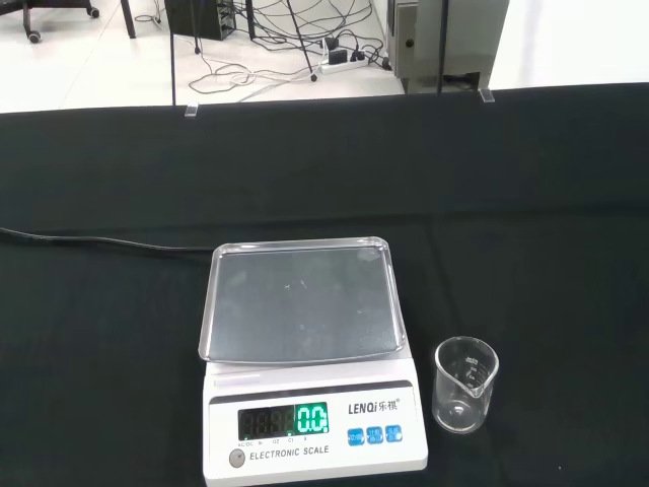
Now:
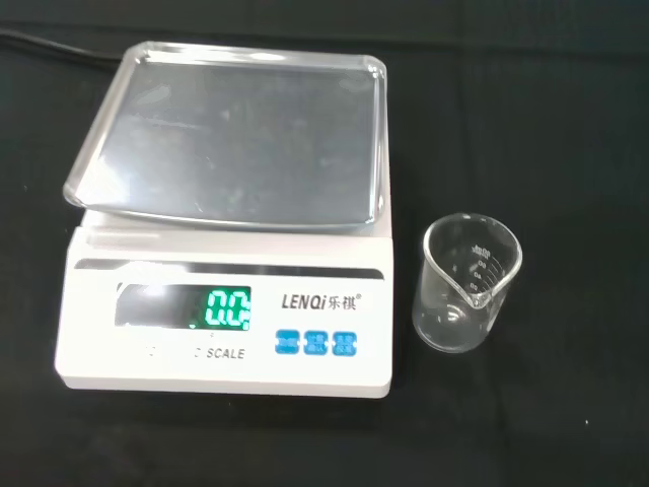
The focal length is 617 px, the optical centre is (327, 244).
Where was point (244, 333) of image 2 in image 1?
[326, 434]
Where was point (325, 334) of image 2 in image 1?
[379, 428]
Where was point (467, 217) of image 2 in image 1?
[460, 339]
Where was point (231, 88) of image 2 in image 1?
[287, 268]
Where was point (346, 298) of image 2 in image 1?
[390, 402]
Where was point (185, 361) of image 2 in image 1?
[289, 459]
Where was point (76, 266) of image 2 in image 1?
[209, 402]
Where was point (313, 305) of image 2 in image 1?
[369, 410]
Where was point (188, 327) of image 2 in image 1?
[287, 435]
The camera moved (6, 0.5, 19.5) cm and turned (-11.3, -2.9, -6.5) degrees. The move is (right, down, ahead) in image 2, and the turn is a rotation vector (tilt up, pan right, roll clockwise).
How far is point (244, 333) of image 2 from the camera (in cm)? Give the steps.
Match in image 1: (326, 434)
Lens distortion: small
Corrected for the turn = (326, 434) rotated by (11.3, 2.9, 6.5) degrees = (343, 308)
Parallax in x = 343 - 244 = 99 px
Pixels from centre = 343 - 327 = 16 px
Depth = (focal length × move right - pixels from centre × move ahead) / parallax = (617 × 6 - 16 × 19.5) / 99 = (3702 - 312) / 99 = 3390 / 99 = 34.2 cm
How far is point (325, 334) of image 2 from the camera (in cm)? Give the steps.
Match in image 1: (379, 428)
Lens distortion: small
Corrected for the turn = (379, 428) rotated by (11.3, 2.9, 6.5) degrees = (394, 308)
Parallax in x = 394 - 325 = 69 px
Pixels from centre = 394 - 327 = 67 px
Depth = (focal length × move right - pixels from centre × move ahead) / parallax = (617 × 6 - 67 × 19.5) / 69 = (3702 - 1306.5) / 69 = 2395.5 / 69 = 34.7 cm
